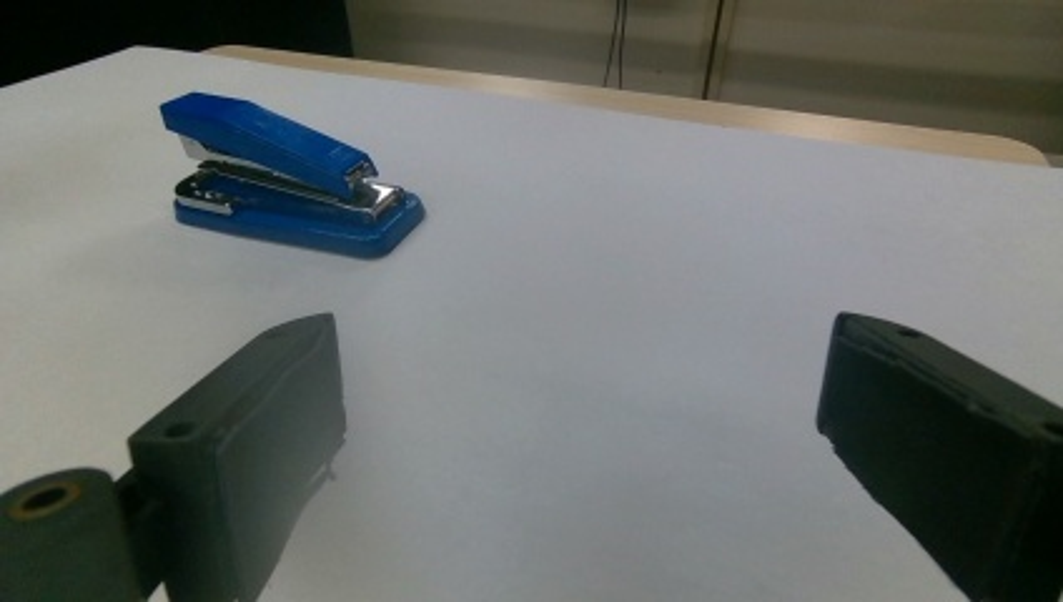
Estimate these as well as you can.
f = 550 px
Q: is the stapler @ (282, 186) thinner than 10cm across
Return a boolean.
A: True
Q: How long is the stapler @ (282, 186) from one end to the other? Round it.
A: 12cm.
